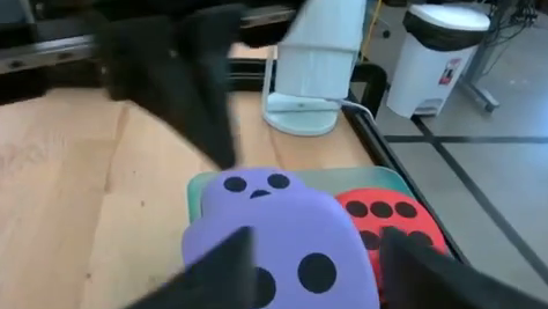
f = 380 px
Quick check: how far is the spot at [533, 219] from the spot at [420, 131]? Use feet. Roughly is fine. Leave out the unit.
3
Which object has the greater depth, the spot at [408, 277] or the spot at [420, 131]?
spot at [420, 131]
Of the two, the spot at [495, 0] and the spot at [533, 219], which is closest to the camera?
spot at [533, 219]
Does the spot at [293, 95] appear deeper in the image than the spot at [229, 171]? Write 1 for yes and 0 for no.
1
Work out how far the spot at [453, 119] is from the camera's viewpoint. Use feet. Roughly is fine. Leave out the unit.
9
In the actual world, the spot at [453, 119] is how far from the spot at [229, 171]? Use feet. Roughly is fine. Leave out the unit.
9
